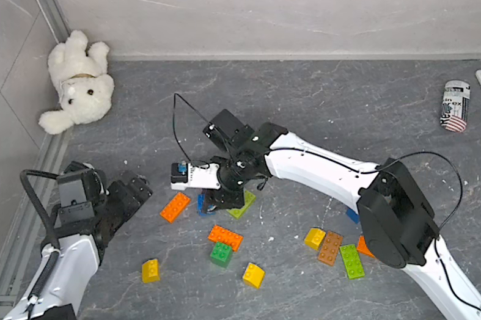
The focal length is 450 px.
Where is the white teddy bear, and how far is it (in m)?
(78, 70), 1.093 m
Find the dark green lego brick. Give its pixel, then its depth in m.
(221, 254), 0.850 m
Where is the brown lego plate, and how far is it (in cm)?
(333, 242), 89.4 cm
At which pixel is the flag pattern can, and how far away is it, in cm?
(456, 93), 111.2 cm
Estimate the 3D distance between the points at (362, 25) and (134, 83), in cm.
62.6
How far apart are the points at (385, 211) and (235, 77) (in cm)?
68.8
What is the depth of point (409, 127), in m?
1.092
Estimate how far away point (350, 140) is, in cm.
106.2
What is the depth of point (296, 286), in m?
0.850
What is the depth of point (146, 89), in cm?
117.1
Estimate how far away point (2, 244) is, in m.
0.956
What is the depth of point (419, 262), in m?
0.604
